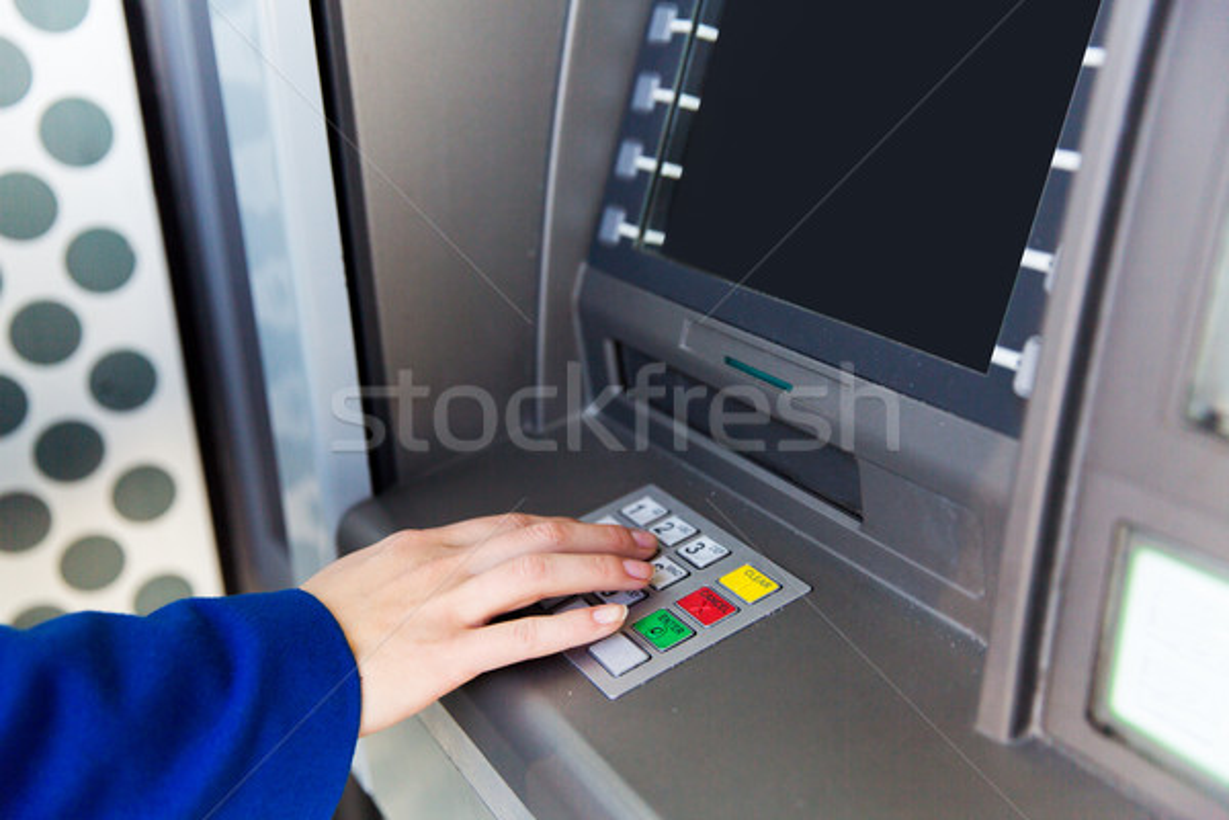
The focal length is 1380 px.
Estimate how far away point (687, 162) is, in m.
1.095
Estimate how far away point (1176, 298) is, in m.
0.688
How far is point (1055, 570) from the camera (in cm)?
75.2
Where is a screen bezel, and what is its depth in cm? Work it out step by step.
Position in the image: (832, 337)
Edge pixels: (590, 259), (1021, 398)
Apparent size = √((1021 - 590)² + (398 - 259)²) = 453 px
Physical size ≈ 32.0 cm
Depth = focal length × physical size / apparent size = 1380 × 32.0 / 453 = 97.5 cm
